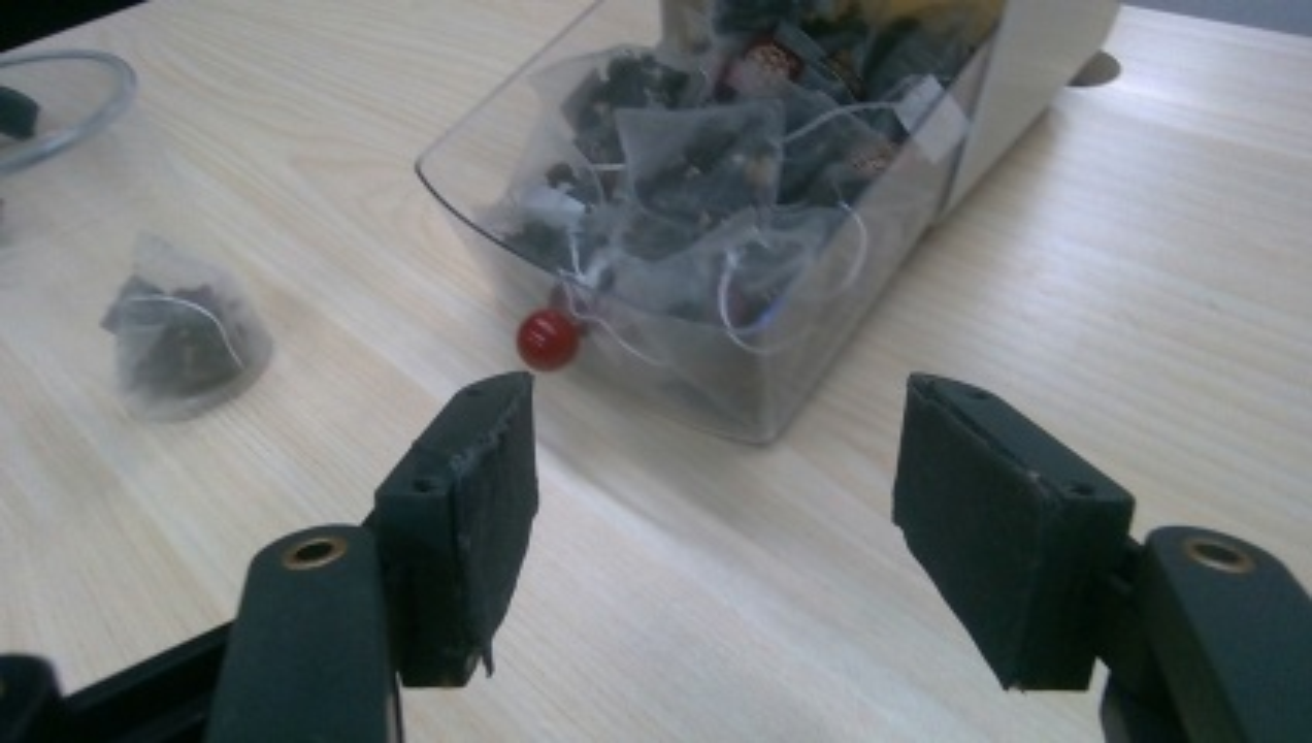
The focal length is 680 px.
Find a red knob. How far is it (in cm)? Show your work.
Position in the image: (546, 338)
Endpoints: (518, 338), (580, 338)
Span in pixels = 580 - 518 = 62 px
Physical span ≈ 1.7 cm
Depth = focal length * physical span / span in pixels = 680 * 1.7 / 62 = 18.6 cm
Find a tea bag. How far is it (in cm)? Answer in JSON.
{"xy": [181, 342], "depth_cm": 20.4}
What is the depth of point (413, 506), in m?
0.068
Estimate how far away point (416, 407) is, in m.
0.216
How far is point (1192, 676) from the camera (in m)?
0.053
